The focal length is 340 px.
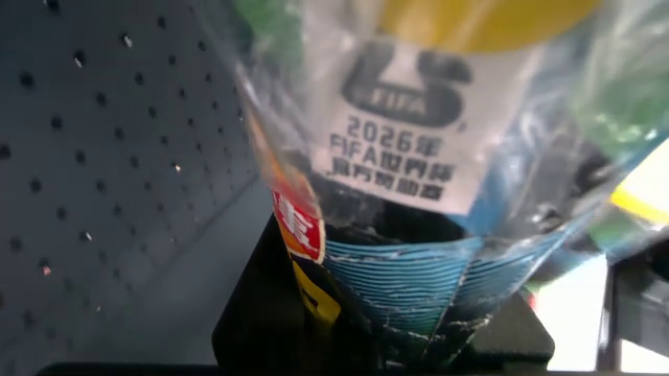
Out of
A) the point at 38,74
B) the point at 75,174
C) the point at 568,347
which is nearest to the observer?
the point at 38,74

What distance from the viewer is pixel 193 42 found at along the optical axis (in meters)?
0.218

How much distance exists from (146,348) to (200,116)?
0.181m

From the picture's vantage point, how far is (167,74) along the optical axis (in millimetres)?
212

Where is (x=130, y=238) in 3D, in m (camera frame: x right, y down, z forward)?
(-0.147, 0.034, 0.245)

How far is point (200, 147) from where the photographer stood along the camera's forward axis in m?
0.271

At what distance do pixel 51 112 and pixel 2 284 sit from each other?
0.320 feet

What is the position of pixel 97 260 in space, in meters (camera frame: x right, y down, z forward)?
(-0.159, 0.047, 0.227)

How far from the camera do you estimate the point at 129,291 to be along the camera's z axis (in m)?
0.267

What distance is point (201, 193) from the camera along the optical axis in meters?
0.296

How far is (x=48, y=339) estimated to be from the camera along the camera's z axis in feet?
0.715

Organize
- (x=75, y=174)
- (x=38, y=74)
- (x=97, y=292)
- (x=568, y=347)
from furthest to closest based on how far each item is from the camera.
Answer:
(x=568, y=347) > (x=97, y=292) > (x=75, y=174) > (x=38, y=74)

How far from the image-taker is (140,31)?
185 mm

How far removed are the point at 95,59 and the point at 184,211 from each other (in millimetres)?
144

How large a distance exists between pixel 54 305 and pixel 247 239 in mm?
152

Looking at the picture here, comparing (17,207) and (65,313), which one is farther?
(65,313)

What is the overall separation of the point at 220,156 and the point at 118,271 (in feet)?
0.387

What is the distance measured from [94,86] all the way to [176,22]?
0.061 meters

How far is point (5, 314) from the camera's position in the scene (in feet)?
0.614

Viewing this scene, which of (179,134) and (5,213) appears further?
(179,134)

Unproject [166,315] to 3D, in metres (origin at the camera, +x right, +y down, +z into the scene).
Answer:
(-0.135, 0.101, 0.273)

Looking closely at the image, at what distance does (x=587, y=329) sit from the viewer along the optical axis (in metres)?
0.478

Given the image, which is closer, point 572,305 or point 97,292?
point 97,292
